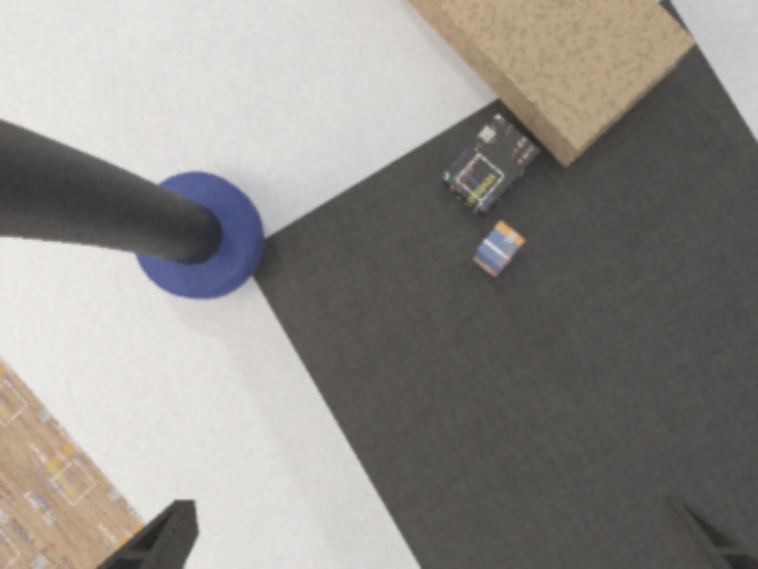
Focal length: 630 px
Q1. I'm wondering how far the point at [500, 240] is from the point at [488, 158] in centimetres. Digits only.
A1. 7

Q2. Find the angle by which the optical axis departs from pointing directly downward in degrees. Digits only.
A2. 7

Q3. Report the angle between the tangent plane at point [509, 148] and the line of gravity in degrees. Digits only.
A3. 90

